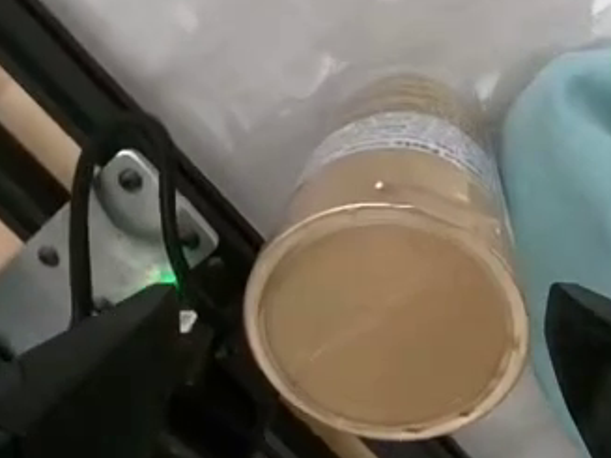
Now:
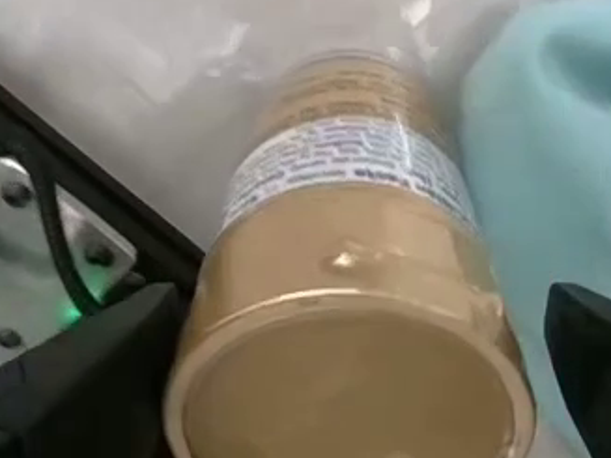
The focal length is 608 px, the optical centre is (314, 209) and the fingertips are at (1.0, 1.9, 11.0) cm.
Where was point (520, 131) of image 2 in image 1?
[545, 148]
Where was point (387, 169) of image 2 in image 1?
[422, 142]
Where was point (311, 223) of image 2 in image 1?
[359, 170]
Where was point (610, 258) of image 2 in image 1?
out of view
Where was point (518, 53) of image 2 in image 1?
[549, 86]
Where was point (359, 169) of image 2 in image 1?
[400, 141]
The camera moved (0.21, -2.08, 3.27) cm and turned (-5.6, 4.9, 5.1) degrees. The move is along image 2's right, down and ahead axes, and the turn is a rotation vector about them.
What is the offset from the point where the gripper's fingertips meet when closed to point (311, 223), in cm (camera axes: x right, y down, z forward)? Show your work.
Same point in image 1: (359, 170)
Lens distortion: small
Without the rotation = (359, 170) rotated by (5.6, -4.9, -5.1) degrees = (301, 108)
Disparity in y = 108 − 223 = -115 px
Pixels from centre = 108 − 209 = -101 px
Depth = (focal length × move down − pixels from centre × move ahead) ÷ disparity = (608 × (-2.08) − (-101) × 3.27) ÷ (-115) = (-1264.64 − (-330.27)) ÷ (-115) = -934.37 ÷ (-115) = 8.1 cm
Right of the camera = (x − centre x) × depth ÷ focal length = (311 − 314) × 8.1 ÷ 608 = 0.0 cm
Down from the camera = (y − centre y) × depth ÷ focal length = (223 − 209) × 8.1 ÷ 608 = 0.2 cm
Offset = (right, down, depth) − fingertips = (0.0, 0.2, 8.1) − (1.0, 1.9, 11.0) = (-1.0, -1.7, -2.9) cm
If I closed now, would that point be between the fingertips? no
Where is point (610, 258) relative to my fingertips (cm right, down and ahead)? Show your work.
Same point in image 1: out of view, so can't triangulate
Depth by eye ≈ 17.2 cm
Right of the camera = (x − centre x) × depth ÷ focal length = (610 − 314) × 17.2 ÷ 608 = 8.4 cm
Down from the camera = (y − centre y) × depth ÷ focal length = (258 − 209) × 17.2 ÷ 608 = 1.4 cm
Offset = (right, down, depth) − fingertips = (8.4, 1.4, 17.2) − (1.0, 1.9, 11.0) = (7.4, -0.5, 6.2) cm
If I closed now, would that point be between the fingertips? no
